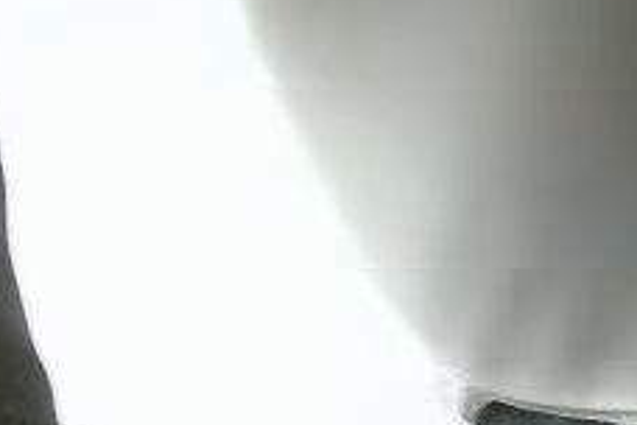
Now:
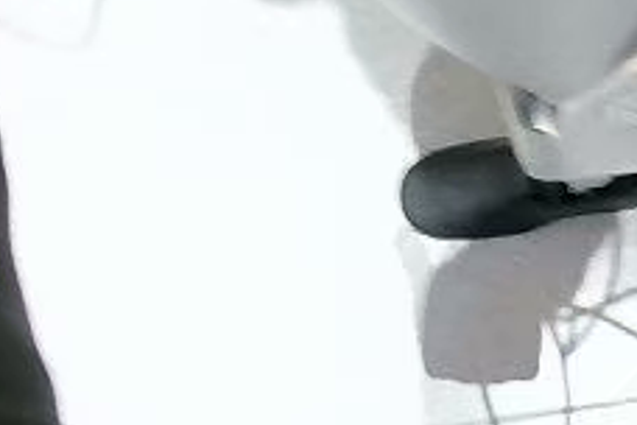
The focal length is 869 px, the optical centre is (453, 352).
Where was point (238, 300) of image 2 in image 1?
out of view
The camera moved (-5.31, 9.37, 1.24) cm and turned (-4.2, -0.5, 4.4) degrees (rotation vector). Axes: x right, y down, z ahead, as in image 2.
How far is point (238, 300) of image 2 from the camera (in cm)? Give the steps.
Same point in image 1: out of view, so can't triangulate
Estimated depth ≈ 62.4 cm
